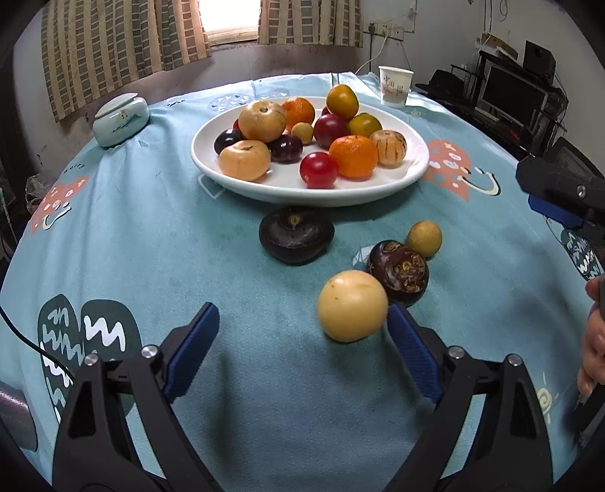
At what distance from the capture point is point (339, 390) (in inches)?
4.02

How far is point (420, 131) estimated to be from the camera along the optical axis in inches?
12.15

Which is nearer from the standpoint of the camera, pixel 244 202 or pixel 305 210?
pixel 305 210

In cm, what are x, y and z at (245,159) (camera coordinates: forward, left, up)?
(17.9, 4.7, 6.6)

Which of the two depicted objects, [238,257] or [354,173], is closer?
[238,257]

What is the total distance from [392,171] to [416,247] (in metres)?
0.10

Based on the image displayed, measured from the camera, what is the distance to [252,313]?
0.436 ft

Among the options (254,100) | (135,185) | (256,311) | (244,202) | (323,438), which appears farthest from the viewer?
(254,100)

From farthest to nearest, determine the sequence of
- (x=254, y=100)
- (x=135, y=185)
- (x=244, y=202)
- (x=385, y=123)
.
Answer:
1. (x=254, y=100)
2. (x=385, y=123)
3. (x=135, y=185)
4. (x=244, y=202)

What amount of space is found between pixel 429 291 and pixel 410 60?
4.599 ft

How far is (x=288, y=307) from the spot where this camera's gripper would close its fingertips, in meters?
0.01

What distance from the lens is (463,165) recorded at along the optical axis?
0.813 ft

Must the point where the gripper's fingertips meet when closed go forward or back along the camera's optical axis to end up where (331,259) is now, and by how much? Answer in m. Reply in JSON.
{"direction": "forward", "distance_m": 0.029}

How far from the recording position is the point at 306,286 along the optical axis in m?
0.14

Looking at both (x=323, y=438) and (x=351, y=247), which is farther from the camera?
(x=351, y=247)

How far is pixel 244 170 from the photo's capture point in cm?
18.1

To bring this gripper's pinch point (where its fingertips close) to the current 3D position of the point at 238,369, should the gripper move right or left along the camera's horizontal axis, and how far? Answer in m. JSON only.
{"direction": "left", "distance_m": 0.034}

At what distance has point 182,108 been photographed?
38.8 centimetres

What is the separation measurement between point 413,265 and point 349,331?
0.06 meters

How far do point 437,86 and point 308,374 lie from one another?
4.486 feet

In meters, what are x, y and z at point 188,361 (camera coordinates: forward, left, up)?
(0.074, 0.045, -0.047)

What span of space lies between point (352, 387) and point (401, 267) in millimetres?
73

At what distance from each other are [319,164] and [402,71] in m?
0.35

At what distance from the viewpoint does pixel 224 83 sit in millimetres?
850

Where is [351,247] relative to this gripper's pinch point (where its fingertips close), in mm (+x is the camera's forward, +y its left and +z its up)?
(34, -36, 30)

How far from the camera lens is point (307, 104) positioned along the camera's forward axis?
248 mm

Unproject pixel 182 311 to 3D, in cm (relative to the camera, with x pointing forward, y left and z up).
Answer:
(13.0, 7.7, -4.6)
